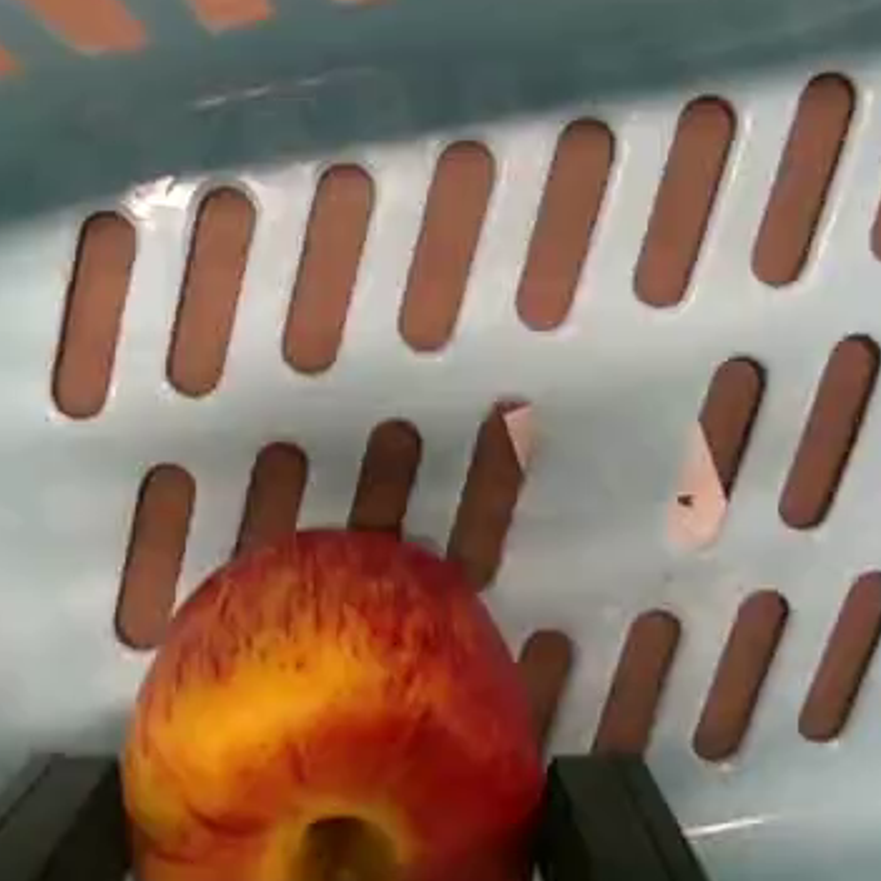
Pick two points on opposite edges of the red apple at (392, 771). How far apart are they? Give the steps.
True size ≈ 5.8 cm
Opposite edges: (124, 771), (540, 771)
Size in the image = 540 − 124 = 416 px
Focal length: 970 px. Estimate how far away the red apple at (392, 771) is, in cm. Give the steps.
Distance = focal length × true size ÷ size in the image = 970 × 5.8 ÷ 416 = 13.5 cm
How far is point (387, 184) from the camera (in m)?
0.172
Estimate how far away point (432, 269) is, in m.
0.176
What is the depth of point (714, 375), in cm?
18.1
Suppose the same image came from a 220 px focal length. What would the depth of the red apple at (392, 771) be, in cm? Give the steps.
Distance = focal length × true size ÷ size in the image = 220 × 5.8 ÷ 416 = 3.1 cm
